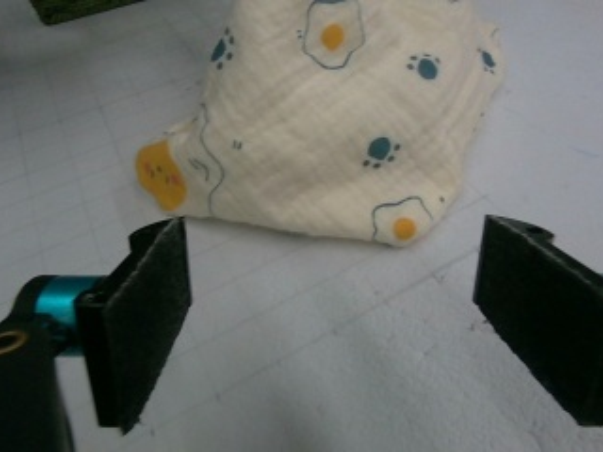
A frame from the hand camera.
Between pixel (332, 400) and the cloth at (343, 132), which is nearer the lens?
Pixel (332, 400).
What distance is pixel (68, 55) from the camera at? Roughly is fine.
29 centimeters.
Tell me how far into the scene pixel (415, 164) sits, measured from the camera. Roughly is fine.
18 centimeters.
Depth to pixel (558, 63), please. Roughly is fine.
26 centimeters.
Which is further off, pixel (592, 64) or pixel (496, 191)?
Pixel (592, 64).
